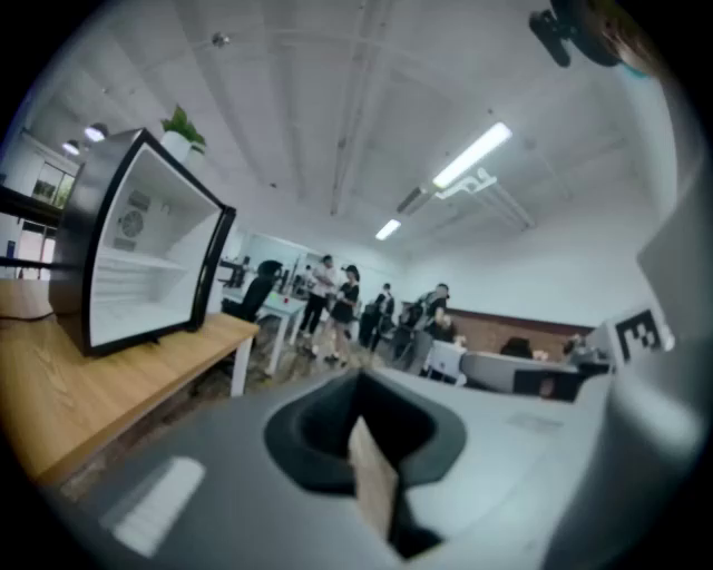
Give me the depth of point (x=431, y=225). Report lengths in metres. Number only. 3.58
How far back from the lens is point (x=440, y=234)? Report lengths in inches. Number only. 147
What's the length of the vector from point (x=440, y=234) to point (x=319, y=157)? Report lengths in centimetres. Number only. 322
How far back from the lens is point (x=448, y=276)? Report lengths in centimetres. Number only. 338
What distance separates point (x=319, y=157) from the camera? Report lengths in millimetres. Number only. 2840
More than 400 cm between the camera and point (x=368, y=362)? No
